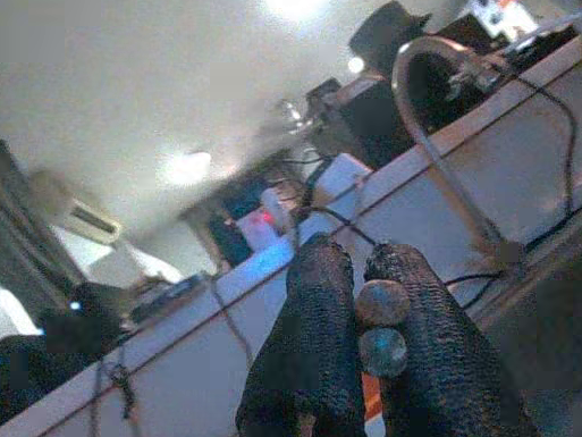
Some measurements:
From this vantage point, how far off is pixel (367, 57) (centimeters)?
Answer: about 85.5 centimeters
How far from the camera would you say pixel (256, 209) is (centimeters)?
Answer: about 69.9 centimeters
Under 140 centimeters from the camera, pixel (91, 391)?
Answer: yes
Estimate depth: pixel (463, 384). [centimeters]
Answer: about 6.0 centimeters
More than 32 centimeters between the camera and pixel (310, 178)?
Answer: yes
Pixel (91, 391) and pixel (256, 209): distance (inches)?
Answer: about 12.7 inches
